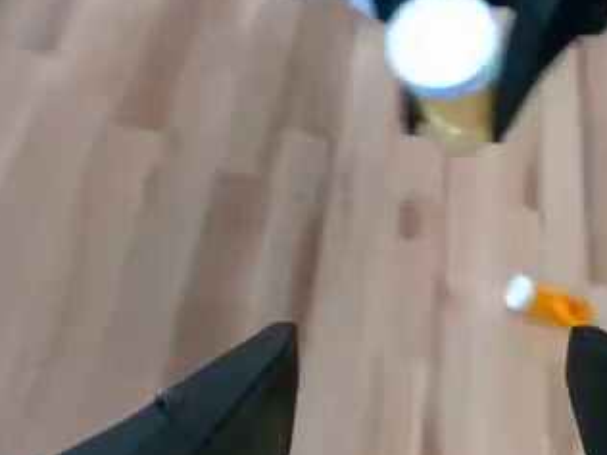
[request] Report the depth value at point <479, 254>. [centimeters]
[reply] 47.8cm
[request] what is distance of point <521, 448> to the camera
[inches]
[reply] 16.3in
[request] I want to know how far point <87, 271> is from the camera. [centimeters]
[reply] 42.8cm
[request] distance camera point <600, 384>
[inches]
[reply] 3.5in
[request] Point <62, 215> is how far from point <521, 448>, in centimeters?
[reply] 35.2cm
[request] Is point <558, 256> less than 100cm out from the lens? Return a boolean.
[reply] True
